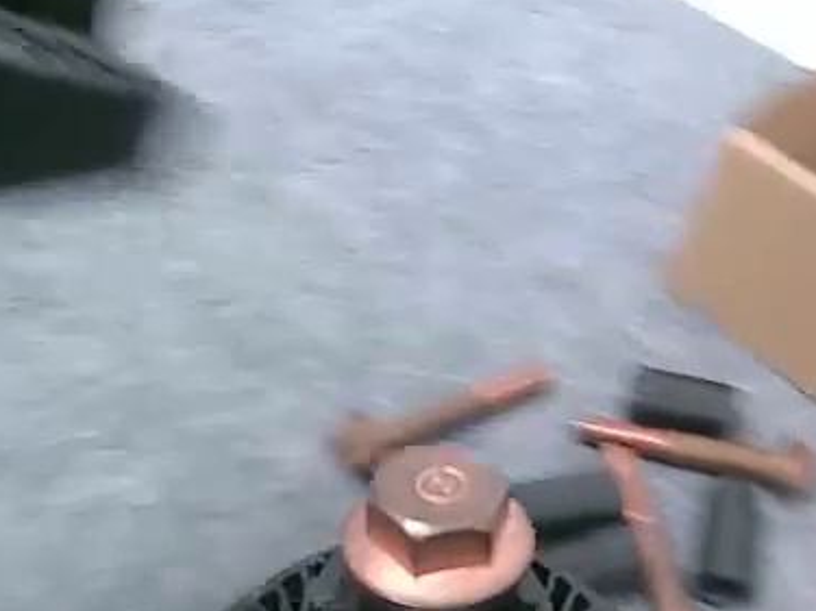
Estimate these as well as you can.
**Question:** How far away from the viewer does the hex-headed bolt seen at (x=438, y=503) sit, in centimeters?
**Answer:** 11.2 centimeters

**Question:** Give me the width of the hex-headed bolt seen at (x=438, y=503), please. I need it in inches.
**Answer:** 0.6 inches

